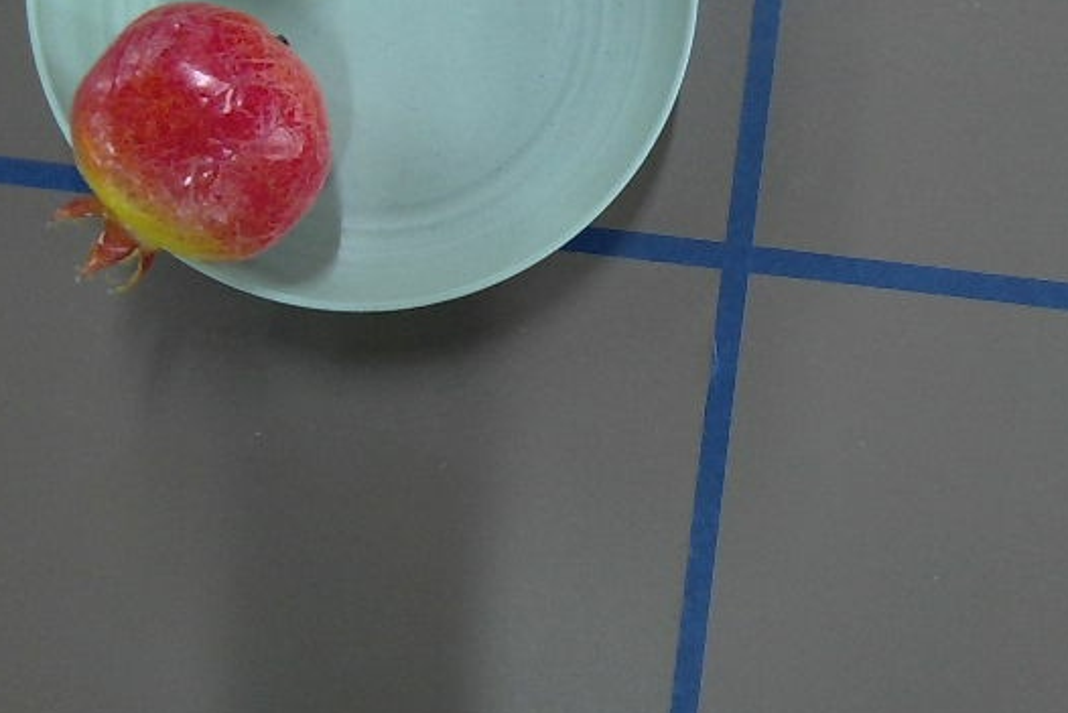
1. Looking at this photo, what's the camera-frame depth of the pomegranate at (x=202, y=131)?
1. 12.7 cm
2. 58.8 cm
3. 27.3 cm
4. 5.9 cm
3.
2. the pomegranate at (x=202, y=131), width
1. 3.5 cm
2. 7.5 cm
2.
